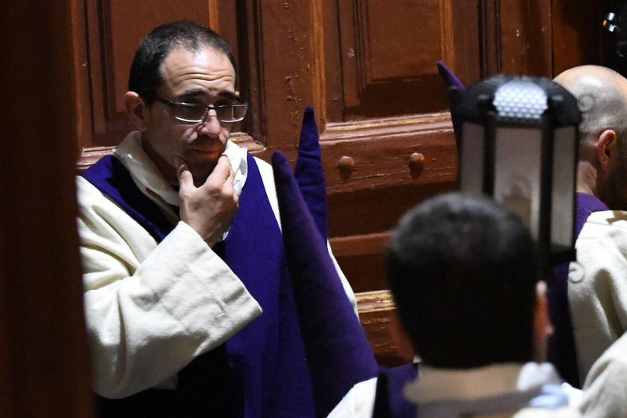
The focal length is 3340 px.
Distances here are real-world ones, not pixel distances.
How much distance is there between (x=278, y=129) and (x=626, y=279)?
9.27 ft

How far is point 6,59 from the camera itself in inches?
127

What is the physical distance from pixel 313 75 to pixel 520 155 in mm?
4181

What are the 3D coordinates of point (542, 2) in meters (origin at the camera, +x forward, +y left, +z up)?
(8.85, -0.61, 0.55)

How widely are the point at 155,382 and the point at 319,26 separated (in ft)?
8.55

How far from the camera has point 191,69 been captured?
6.51m

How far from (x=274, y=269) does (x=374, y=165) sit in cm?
206

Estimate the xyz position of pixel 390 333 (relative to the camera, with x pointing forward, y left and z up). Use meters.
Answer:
(8.82, -0.20, -0.33)

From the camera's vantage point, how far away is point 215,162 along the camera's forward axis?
6661 mm

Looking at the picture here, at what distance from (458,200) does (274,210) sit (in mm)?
3290

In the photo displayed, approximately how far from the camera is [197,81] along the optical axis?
257 inches

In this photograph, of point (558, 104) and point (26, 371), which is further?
point (558, 104)

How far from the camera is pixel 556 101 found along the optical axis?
14.7 feet

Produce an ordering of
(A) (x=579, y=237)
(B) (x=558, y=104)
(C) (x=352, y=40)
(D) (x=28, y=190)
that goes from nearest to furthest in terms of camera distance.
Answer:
(D) (x=28, y=190)
(B) (x=558, y=104)
(A) (x=579, y=237)
(C) (x=352, y=40)

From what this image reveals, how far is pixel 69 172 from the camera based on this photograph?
10.9 ft

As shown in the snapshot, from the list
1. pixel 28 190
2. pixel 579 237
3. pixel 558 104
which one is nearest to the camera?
pixel 28 190

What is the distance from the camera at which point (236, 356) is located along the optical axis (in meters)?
6.52

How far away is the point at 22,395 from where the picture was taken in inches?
130

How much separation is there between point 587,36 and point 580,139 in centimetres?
282

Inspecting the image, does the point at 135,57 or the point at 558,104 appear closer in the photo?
the point at 558,104

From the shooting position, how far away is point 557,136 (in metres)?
4.49

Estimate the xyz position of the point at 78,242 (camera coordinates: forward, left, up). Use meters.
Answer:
(3.30, 0.23, -0.03)

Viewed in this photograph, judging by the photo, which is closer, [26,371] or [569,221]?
[26,371]
